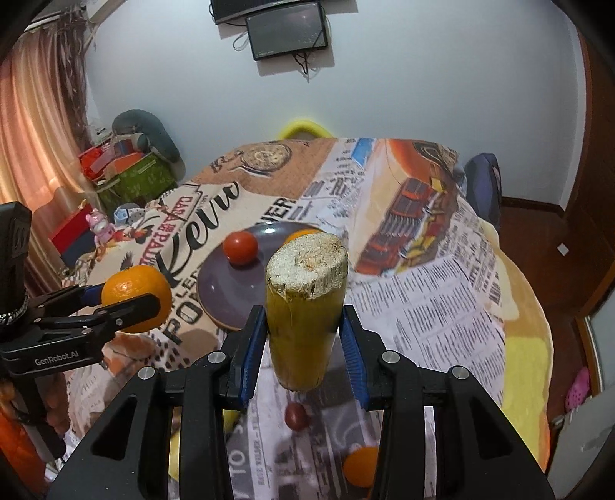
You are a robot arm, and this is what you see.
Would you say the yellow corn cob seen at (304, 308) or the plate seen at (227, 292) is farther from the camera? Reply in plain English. The plate is further.
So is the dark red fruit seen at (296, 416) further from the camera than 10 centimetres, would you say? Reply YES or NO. YES
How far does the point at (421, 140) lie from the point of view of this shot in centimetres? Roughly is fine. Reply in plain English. Around 52 centimetres.
